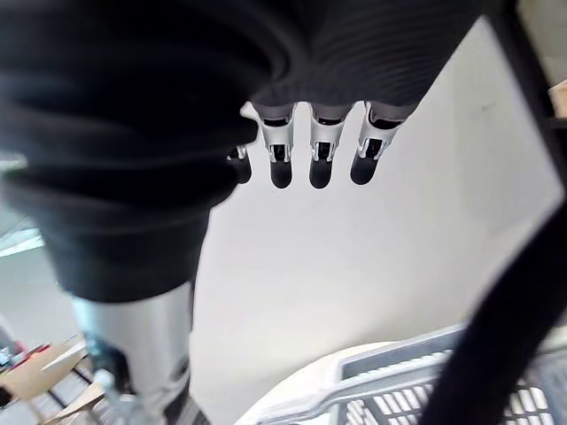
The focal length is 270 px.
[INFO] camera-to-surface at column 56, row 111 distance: 44 mm
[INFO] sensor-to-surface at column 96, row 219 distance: 52 mm
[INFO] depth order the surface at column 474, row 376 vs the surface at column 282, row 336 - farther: The surface at column 282, row 336
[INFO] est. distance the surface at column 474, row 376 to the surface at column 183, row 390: 135 mm
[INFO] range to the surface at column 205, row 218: 66 mm
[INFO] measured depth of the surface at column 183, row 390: 88 mm
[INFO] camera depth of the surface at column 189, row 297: 76 mm
